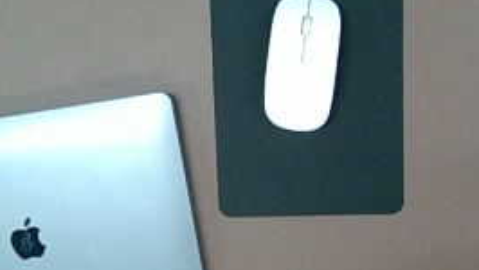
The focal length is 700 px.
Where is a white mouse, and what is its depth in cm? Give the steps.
Pixel: (305, 26)
Edges: (267, 58), (335, 65)
Apparent span = sqrt((335 - 267)^2 + (65 - 58)^2) = 68 px
Actual span: about 5.7 cm
Depth = focal length * actual span / apparent span = 700 * 5.7 / 68 = 58.7 cm
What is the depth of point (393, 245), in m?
0.629
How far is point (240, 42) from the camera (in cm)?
60.0
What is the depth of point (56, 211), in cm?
61.8
